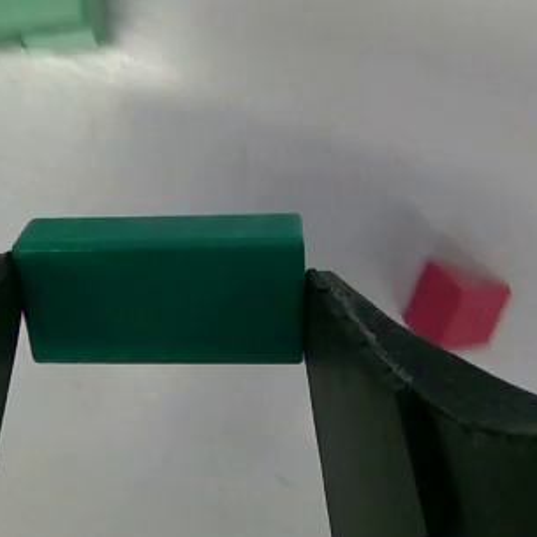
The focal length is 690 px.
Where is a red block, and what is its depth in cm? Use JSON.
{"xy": [455, 310], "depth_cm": 27.9}
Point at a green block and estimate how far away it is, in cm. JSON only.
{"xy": [157, 287], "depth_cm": 14.4}
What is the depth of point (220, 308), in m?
0.145
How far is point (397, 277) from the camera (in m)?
0.301
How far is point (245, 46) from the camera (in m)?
0.283
